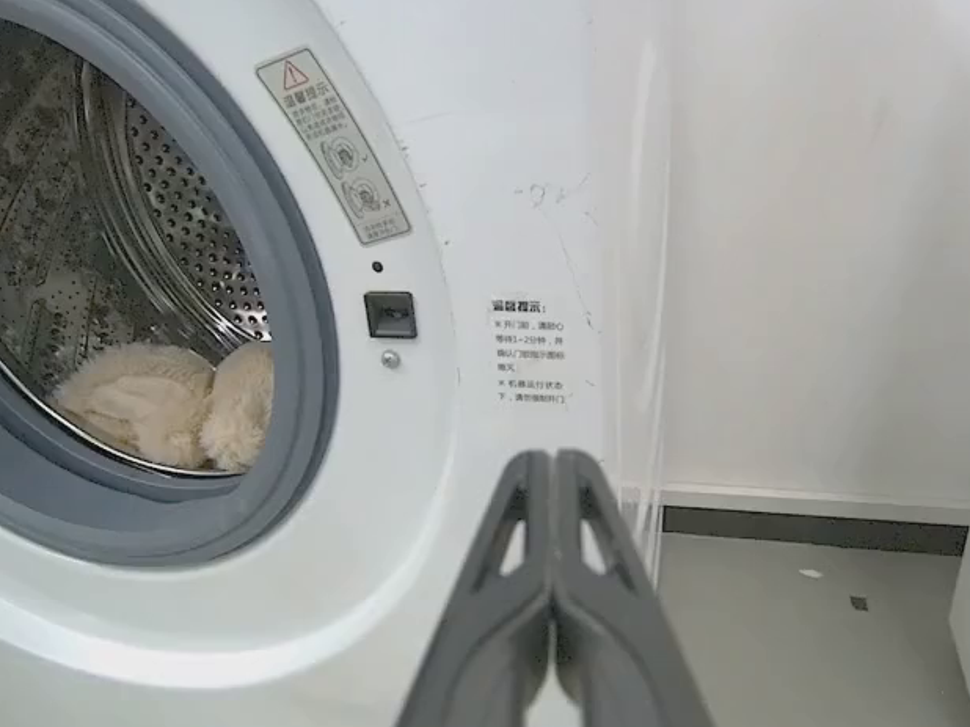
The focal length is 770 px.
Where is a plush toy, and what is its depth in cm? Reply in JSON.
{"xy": [134, 394], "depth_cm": 56.9}
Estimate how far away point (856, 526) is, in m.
0.916
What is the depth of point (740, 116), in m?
0.739
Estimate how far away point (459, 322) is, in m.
0.325
